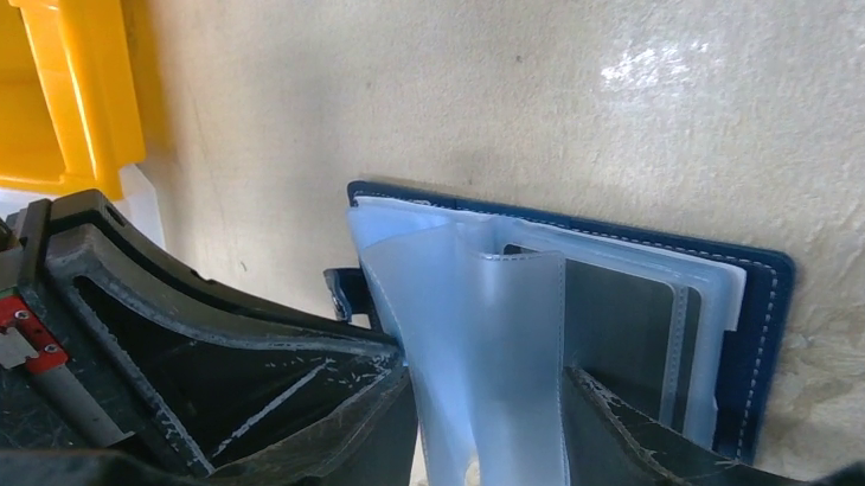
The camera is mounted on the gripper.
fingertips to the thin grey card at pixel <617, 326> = 40 millimetres
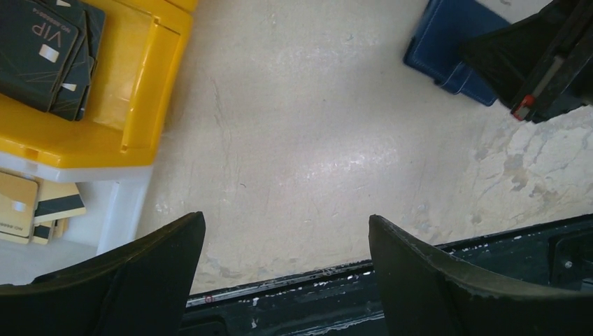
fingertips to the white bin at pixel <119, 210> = 165 millimetres
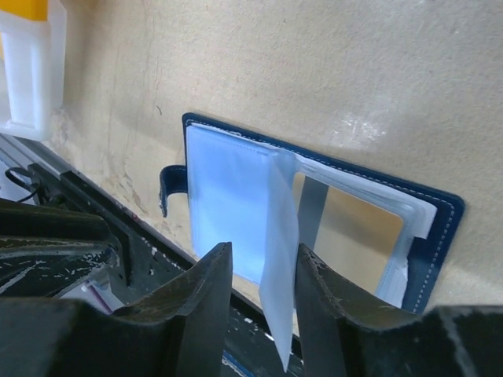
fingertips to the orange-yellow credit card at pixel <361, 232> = 48 millimetres
